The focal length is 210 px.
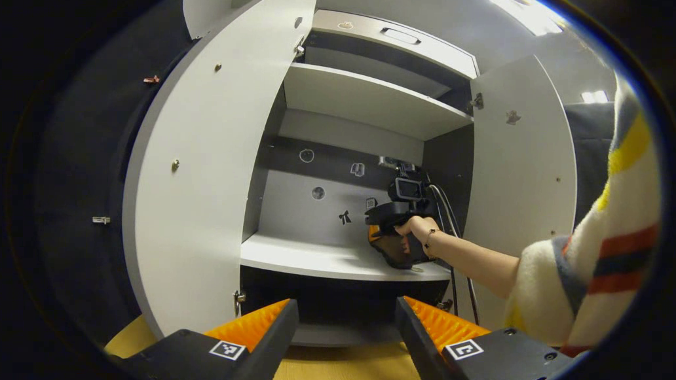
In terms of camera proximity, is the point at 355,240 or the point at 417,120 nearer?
the point at 417,120

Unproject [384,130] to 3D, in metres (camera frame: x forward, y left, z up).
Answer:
(0.679, -0.157, 0.233)

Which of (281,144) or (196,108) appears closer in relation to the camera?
(196,108)

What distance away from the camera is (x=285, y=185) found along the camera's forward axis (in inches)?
24.69

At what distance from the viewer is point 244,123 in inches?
9.78

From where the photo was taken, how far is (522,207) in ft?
0.884

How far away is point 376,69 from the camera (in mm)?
546

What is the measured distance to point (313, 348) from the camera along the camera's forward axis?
1.361 ft

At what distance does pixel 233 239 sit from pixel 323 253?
258 mm

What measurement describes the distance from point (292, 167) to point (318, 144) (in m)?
0.113

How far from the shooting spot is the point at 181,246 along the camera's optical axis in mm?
141

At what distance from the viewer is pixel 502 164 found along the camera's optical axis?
0.334m

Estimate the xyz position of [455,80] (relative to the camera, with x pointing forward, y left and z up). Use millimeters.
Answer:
(481, -347, 387)

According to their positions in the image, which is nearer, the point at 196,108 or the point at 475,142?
the point at 196,108

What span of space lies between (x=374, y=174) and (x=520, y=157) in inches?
17.63

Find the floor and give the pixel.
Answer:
(348,373)

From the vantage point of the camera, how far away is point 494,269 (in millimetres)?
209

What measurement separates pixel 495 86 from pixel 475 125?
0.458 ft
